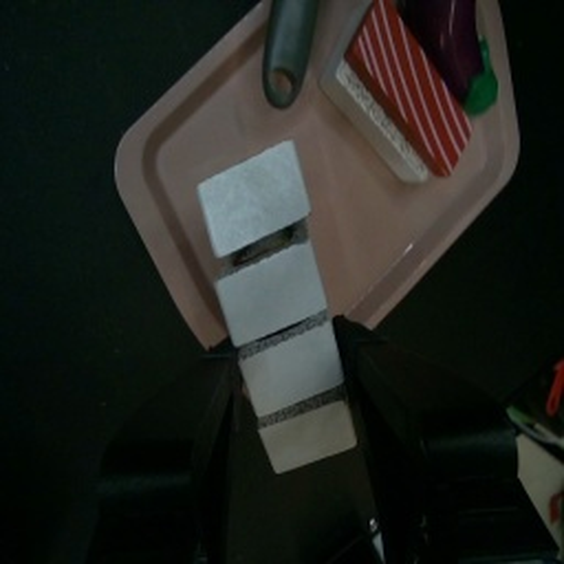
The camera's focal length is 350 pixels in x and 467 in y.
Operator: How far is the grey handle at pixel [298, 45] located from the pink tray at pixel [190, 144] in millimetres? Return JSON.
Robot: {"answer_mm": 59}
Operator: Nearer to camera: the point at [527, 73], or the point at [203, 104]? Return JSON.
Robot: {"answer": "point at [203, 104]"}
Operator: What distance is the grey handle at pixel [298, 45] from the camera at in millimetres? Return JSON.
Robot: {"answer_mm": 139}
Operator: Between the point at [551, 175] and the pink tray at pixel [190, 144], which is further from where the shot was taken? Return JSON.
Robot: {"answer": "point at [551, 175]"}
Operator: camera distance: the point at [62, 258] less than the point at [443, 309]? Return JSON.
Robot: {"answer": true}
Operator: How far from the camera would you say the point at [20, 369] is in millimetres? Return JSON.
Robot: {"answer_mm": 167}
